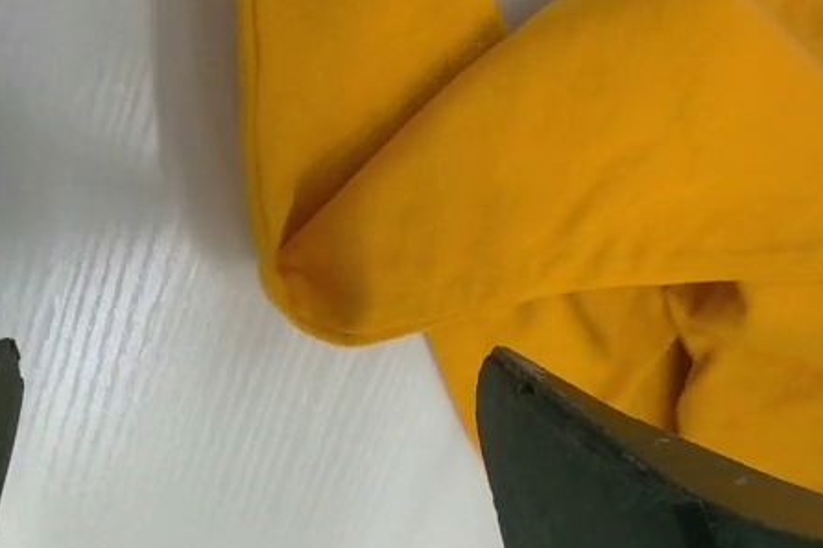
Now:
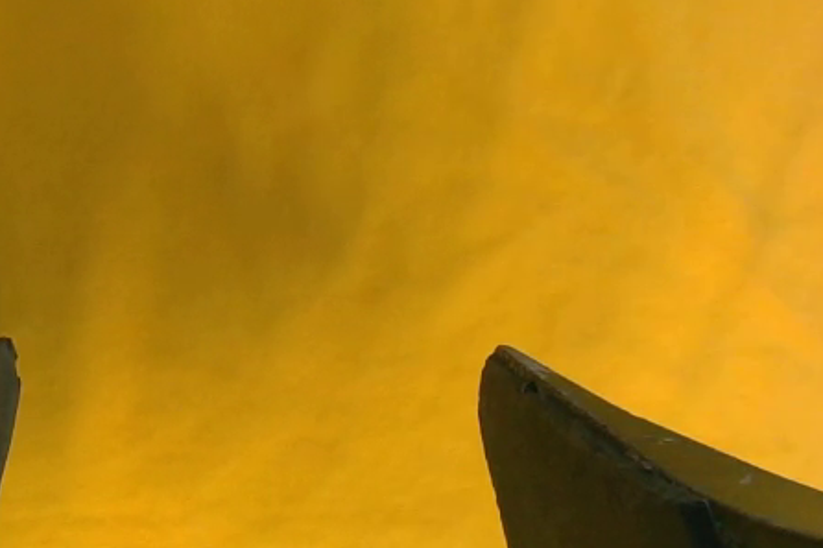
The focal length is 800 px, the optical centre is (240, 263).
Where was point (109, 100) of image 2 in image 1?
out of view
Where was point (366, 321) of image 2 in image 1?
out of view
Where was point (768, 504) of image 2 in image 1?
on the gripper
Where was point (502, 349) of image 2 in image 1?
on the gripper
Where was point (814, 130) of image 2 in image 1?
out of view
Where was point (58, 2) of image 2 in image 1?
out of view
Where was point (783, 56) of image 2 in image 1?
out of view
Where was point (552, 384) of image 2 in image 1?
on the gripper
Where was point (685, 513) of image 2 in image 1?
on the gripper
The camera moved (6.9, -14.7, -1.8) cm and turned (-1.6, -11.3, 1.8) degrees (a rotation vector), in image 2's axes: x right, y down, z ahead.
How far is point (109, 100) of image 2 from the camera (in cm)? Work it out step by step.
In image 1: out of view, so can't triangulate
Depth ≈ 15.4 cm
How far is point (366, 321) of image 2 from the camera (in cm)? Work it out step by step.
In image 1: out of view, so can't triangulate
Depth ≈ 18.9 cm
